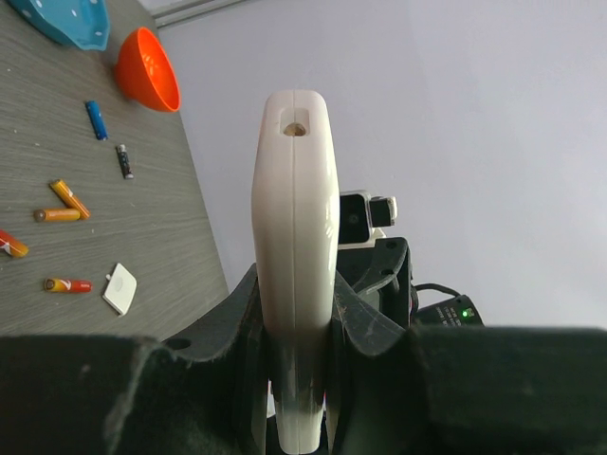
Give me the depth of the surface at <300, 226>. Answer: I'd estimate 2.9 in.
Could you work out the distance between the surface at <114, 245> and the surface at <252, 106>? Answer: It's about 18.3 in.
Find the depth of the surface at <252, 106>. Answer: Looks like 29.9 in.
So how far away from us is the surface at <449, 15> in this picture? Answer: 28.9 in or so.
Distance, the surface at <407, 29> to the surface at <300, 226>? Answer: 31.7 in or so.
how far away is the surface at <165, 295> from the camera in this shot Answer: It's about 18.8 in away.
How far does the camera sit from the surface at <174, 63>? Answer: It's about 30.2 in away.
